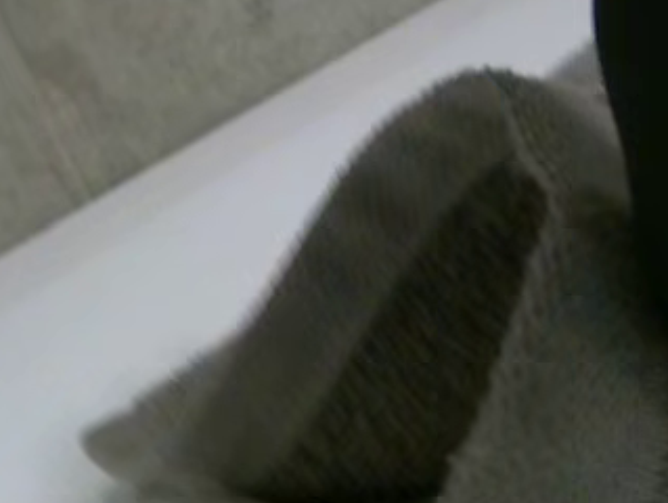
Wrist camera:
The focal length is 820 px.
**Question:** I want to know how far the spot at (5, 118) is from the camera. Give it in inches. No need to be exact.
**Answer:** around 23 inches

**Question:** Report the depth value at the spot at (139, 271). Give it in inches. No need to be exact.
**Answer:** around 18 inches

**Question:** the camera and the spot at (7, 193) less than 50 inches apart? Answer yes or no.
**Answer:** yes

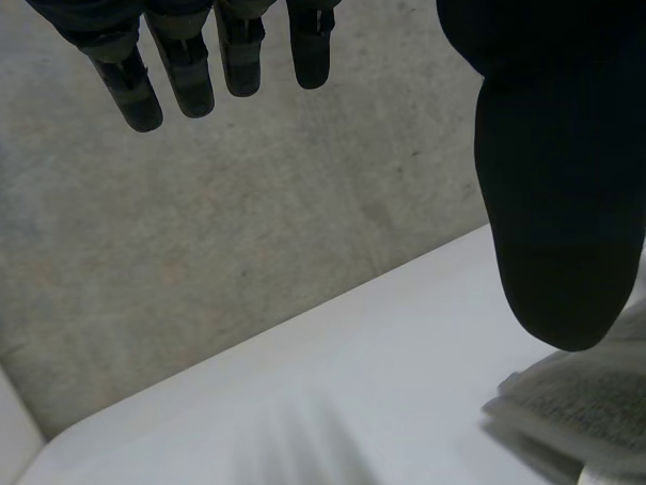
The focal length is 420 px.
**Question:** I want to know how far the spot at (93, 325) is from the camera. Give it in inches. No need to be exact.
**Answer:** around 24 inches

**Question:** Report the depth value at the spot at (323, 137). Give it in inches. No need to be exact.
**Answer:** around 26 inches

**Question:** the camera and the spot at (188, 423) less than 28 inches apart? Answer yes or no.
**Answer:** yes

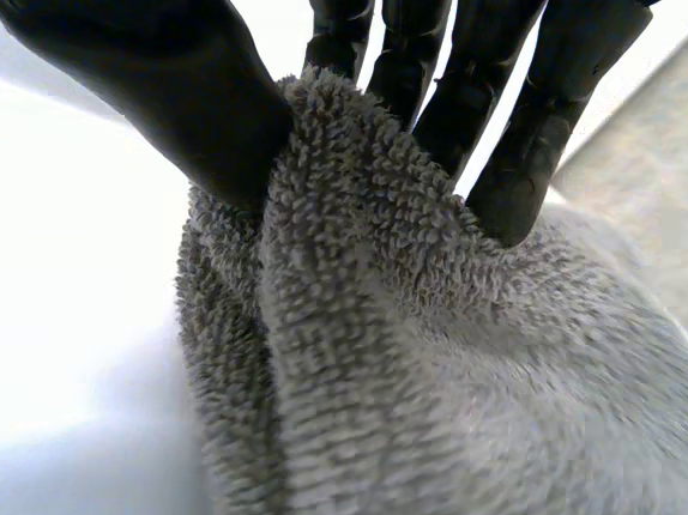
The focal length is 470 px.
**Question:** I want to know how far the spot at (675, 48) is from the camera. Give it in inches. No need to be exact.
**Answer:** around 27 inches

**Question:** Report the depth value at the spot at (674, 85). Give it in inches. No need to be exact.
**Answer:** around 27 inches

**Question:** the camera and the spot at (635, 138) less than 10 inches apart? Answer yes or no.
**Answer:** no

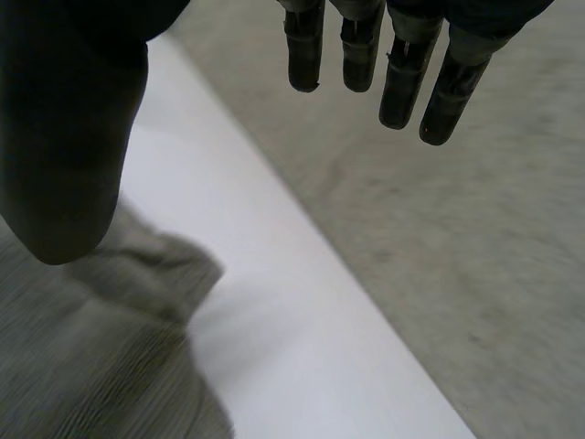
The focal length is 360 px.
**Question:** I want to know how far the spot at (224, 128) is from the camera. Give it in inches. No need to be exact.
**Answer:** around 29 inches

**Question:** Report the depth value at the spot at (251, 210). Give it in inches. No need to be exact.
**Answer:** around 25 inches

**Question:** the camera and the spot at (313, 291) less than 35 inches apart? Answer yes or no.
**Answer:** yes

